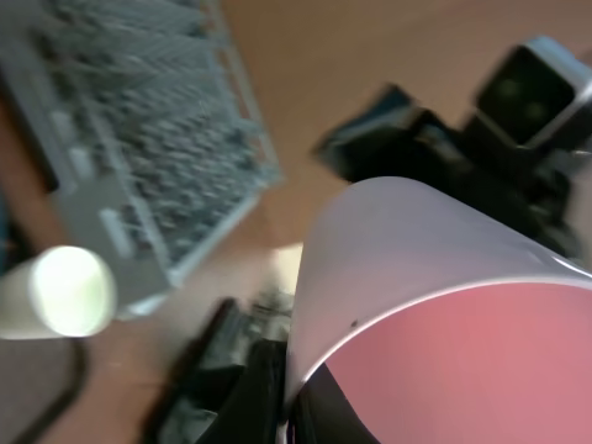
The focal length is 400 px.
Need depth of the surface at x=461, y=259 from the camera.
The surface at x=461, y=259 sits 7.7 centimeters from the camera.
Report the point-to-point distance between the surface at x=33, y=33 and the surface at x=268, y=209.
A straight line from the surface at x=33, y=33 to the surface at x=268, y=209 would be 69.3 centimeters long.
Is the surface at x=27, y=69 or the surface at x=460, y=64 the nearer one?
Comparing the surface at x=27, y=69 with the surface at x=460, y=64, the nearer to the camera is the surface at x=27, y=69.
The surface at x=458, y=102: more than 200 centimeters from the lens or not?
no
